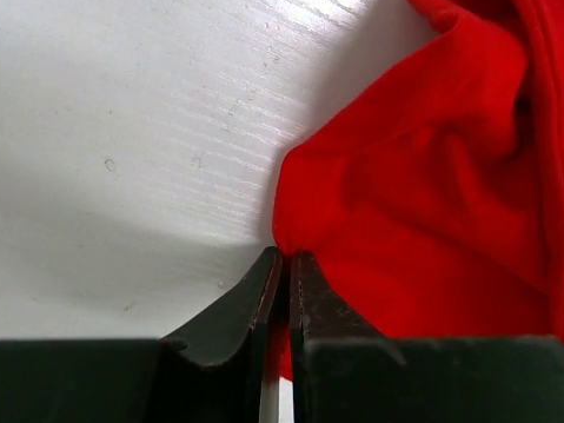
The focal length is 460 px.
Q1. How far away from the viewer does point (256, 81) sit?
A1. About 13.4 centimetres from the camera.

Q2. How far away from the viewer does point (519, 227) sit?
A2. About 12.4 centimetres from the camera.

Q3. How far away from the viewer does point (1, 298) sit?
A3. About 13.8 centimetres from the camera.

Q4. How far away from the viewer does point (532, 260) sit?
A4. About 12.7 centimetres from the camera.

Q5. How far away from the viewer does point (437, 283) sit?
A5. About 15.1 centimetres from the camera.

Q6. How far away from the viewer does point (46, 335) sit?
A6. About 14.4 centimetres from the camera.

